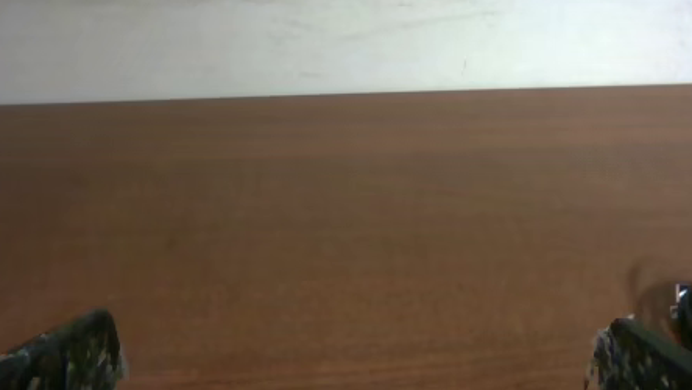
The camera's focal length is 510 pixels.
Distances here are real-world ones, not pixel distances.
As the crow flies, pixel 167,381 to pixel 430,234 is 20.5 centimeters.
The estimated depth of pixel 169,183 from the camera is 46.8 centimeters.
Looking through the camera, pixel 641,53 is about 58.9 centimeters away.
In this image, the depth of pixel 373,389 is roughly 28.3 centimeters.
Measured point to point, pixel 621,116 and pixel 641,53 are 10.9 centimeters apart.
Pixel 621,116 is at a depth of 54.5 centimeters.
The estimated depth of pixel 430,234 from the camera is 39.1 centimeters.
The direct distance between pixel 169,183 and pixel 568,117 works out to 42.2 centimeters.
